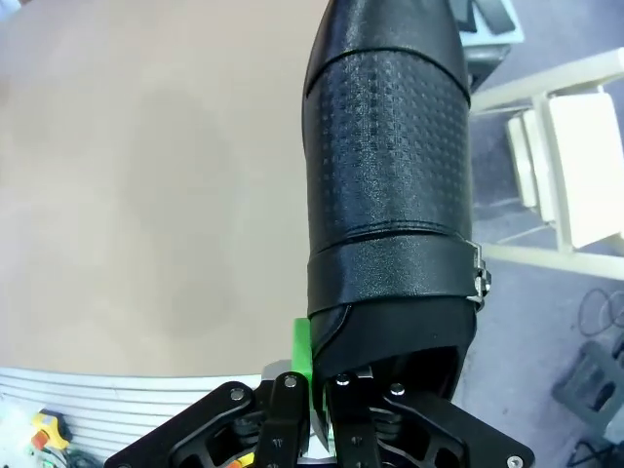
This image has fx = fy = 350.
i need the depth for the surface at x=565, y=399
(Unit: mm) Tell me briefly.
1283 mm, roughly.

i need the depth for the surface at x=350, y=175
(Unit: mm) Tell me briefly.
113 mm, roughly.

i need the depth for the surface at x=352, y=216
(Unit: mm) Tell me briefly.
111 mm, roughly.

i need the depth for the surface at x=54, y=89
(Unit: mm) Tell me briefly.
350 mm, roughly.

i need the depth for the surface at x=548, y=58
(Unit: mm) Tell me briefly.
1104 mm, roughly.

i need the depth for the surface at x=262, y=114
(Unit: mm) Tell me briefly.
355 mm, roughly.

